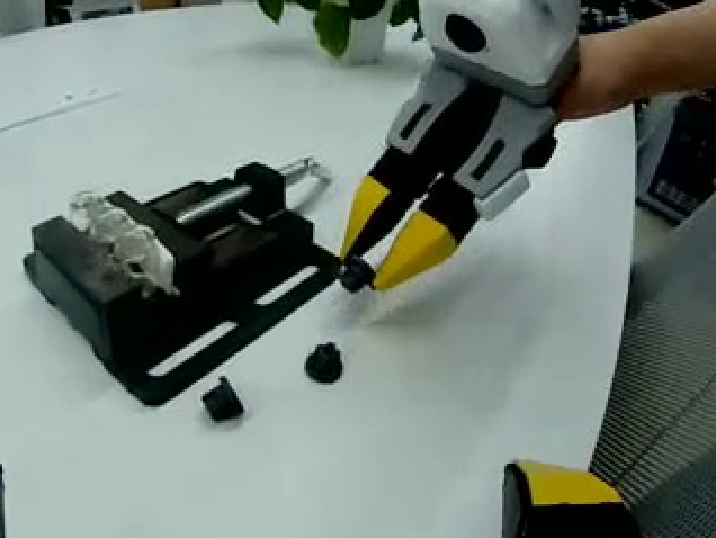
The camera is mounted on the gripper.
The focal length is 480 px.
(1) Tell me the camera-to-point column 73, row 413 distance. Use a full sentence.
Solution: The estimated depth of point column 73, row 413 from the camera is 6.8 in.
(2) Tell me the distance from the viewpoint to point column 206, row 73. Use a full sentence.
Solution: The distance between the lens and point column 206, row 73 is 23.8 in.
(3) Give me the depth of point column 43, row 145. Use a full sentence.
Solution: Point column 43, row 145 has a depth from the camera of 14.3 in.
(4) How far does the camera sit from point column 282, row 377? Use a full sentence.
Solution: The distance between the lens and point column 282, row 377 is 8.7 in.
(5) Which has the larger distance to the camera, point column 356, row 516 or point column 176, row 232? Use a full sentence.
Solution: Of point column 356, row 516 and point column 176, row 232, the camera is farther from point column 176, row 232.
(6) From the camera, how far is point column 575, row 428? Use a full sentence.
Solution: The camera is separated from point column 575, row 428 by 9.2 in.
